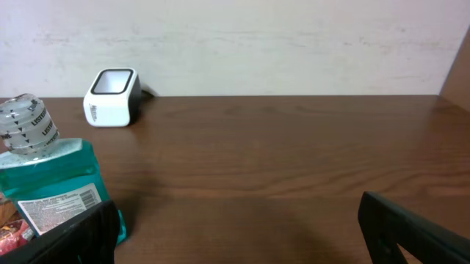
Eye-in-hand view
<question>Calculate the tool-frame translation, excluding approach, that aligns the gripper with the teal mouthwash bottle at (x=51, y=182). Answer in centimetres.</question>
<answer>14.3 centimetres to the left / 4.3 centimetres down.</answer>
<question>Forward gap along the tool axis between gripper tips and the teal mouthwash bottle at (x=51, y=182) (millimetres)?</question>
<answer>Approximately 80 millimetres.</answer>
